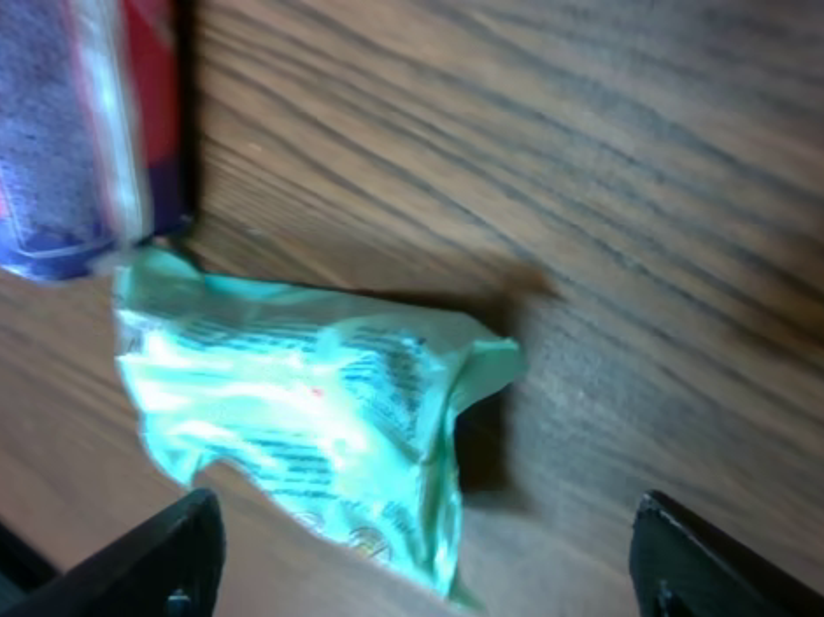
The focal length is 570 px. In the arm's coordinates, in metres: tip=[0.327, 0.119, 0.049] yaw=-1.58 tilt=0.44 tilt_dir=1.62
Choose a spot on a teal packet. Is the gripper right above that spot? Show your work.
Teal packet: pixel (307, 384)
Where the gripper would land: (503, 396)
Offset right in the picture ≈ -0.040 m
Offset up in the picture ≈ 0.002 m
Picture right, in the arm's axes = (cos(yaw), sin(yaw)) = (cos(-1.58), sin(-1.58)) = (-0.009, -1.000)
Picture up, in the arm's axes = (-sin(yaw), cos(yaw)) = (1.000, -0.009)
Move = offset right × picture right + offset up × picture up = -0.040 × (-0.009, -1.000) + 0.002 × (1.000, -0.009) = (0.002, 0.040) m
New position = tip + move = (0.327, 0.119) + (0.002, 0.040) = (0.329, 0.159) m
Length of the move = √(0.002² + 0.040²) = 0.040 m
Lined up (within 0.02 m)? 0.040 ≥ 0.02, so no
